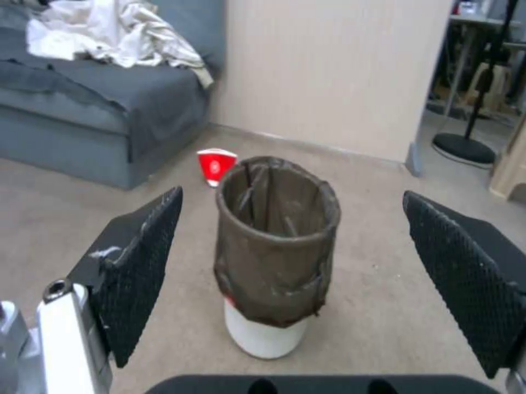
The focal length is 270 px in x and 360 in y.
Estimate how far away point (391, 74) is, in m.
1.41
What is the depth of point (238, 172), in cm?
60.7
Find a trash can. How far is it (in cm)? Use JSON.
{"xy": [275, 254], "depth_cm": 44.6}
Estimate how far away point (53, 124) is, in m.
0.95
